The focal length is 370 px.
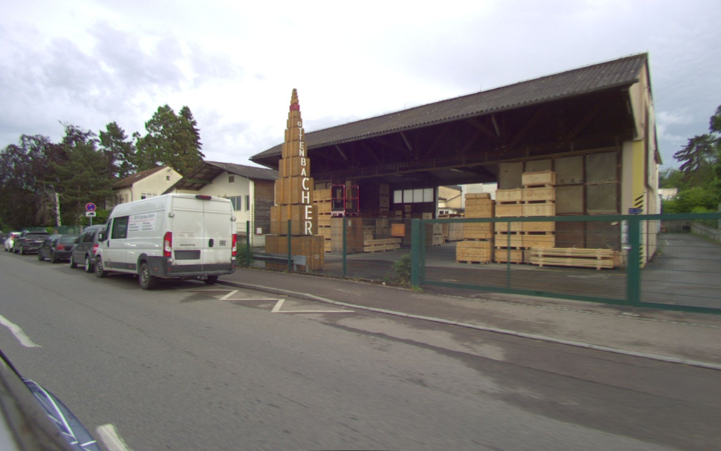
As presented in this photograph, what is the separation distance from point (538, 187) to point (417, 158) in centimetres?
614

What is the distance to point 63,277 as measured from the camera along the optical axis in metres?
12.2

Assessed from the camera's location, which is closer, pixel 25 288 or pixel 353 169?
pixel 25 288

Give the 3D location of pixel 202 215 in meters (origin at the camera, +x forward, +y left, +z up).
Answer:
(10.08, 4.09, 0.21)

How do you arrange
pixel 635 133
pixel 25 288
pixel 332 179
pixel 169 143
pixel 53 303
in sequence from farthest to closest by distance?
pixel 169 143, pixel 332 179, pixel 635 133, pixel 25 288, pixel 53 303

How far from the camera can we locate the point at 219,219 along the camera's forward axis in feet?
34.1

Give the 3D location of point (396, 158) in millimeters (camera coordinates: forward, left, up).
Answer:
(19892, -2210, 3394)

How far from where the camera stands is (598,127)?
14.0 m

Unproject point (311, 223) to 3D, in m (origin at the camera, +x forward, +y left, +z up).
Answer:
(13.50, 1.58, 0.01)

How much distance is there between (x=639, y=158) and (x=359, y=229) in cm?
1266

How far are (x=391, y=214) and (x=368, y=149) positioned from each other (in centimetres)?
797

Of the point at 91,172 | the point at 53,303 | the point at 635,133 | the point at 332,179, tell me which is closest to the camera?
the point at 53,303

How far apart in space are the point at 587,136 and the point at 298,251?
37.3 ft

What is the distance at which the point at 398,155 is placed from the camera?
19.8m

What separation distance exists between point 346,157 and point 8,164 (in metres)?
50.1

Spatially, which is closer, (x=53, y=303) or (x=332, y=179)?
(x=53, y=303)

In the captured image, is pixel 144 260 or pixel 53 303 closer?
pixel 53 303

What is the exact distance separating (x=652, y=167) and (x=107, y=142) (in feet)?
270

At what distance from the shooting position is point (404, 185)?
30.9m

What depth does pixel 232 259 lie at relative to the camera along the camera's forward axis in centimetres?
1063

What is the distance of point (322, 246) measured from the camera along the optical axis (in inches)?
536

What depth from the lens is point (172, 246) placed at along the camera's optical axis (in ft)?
30.9

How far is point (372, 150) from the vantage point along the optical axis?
68.2 feet
